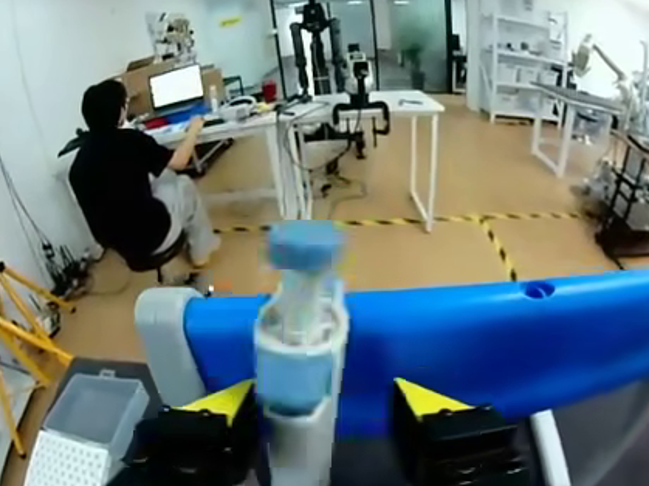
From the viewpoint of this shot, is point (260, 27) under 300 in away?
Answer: Yep.
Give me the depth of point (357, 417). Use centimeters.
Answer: 12.1 cm.
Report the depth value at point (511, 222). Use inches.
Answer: 74.4 in.
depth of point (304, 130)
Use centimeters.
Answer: 318.0 cm.
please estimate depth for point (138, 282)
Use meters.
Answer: 1.801 m.
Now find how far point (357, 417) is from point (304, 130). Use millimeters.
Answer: 3295 mm.
